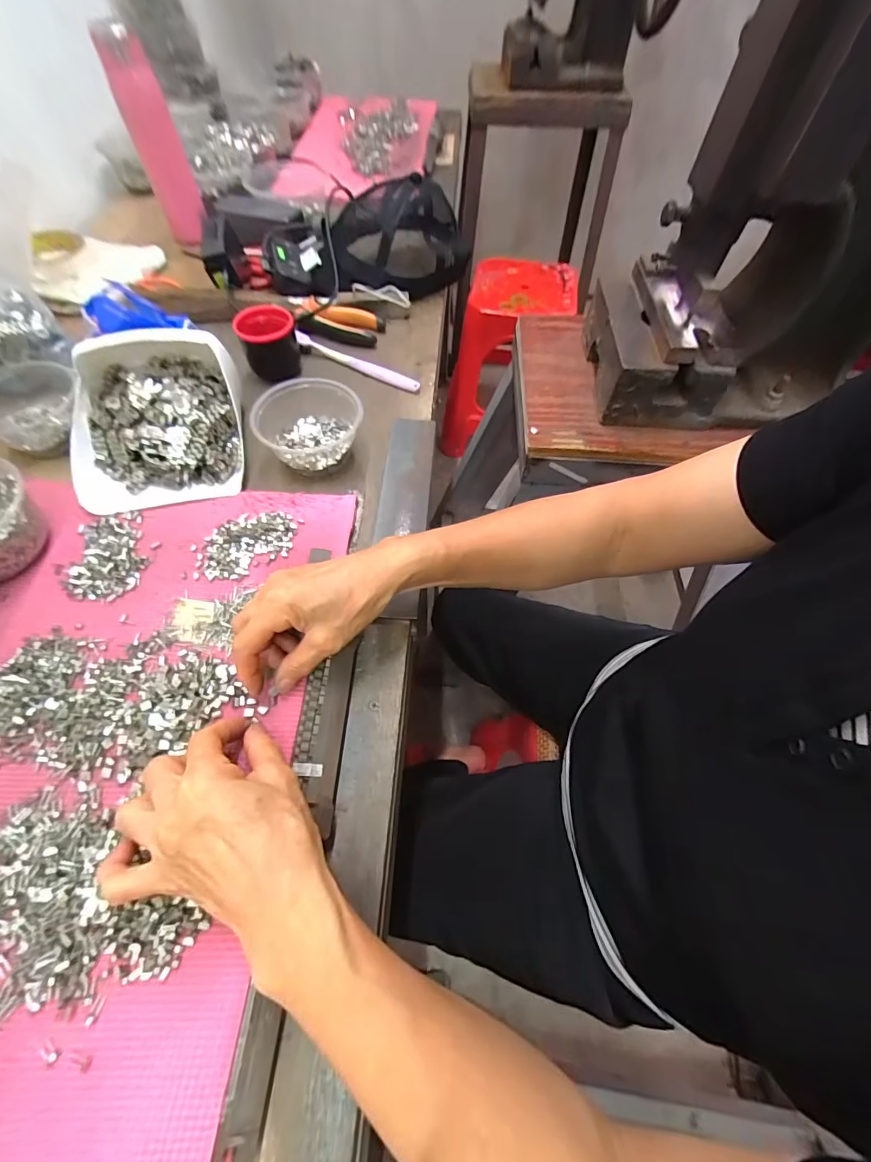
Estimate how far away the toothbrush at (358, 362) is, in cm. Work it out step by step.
Edge pixels: (296, 338), (420, 390)
Real size parallel to the image plane ~ 16.8 cm
Size in pixels = sqrt((420 - 296)**2 + (390 - 338)**2) = 134 px
Focal length ~ 440 px
Distance = focal length * real size / size in pixels = 440 * 16.8 / 134 = 55.2 cm
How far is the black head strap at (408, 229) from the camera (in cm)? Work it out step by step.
Edge pixels: (332, 246), (467, 246)
Real size parallel to the image plane ~ 19.2 cm
Size in pixels = 467 - 332 = 135 px
Distance = focal length * real size / size in pixels = 440 * 19.2 / 135 = 62.6 cm
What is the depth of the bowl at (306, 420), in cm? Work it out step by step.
Edge pixels: (248, 419), (363, 419)
Real size parallel to the image plane ~ 11.9 cm
Size in pixels = 363 - 248 = 115 px
Distance = focal length * real size / size in pixels = 440 * 11.9 / 115 = 45.5 cm
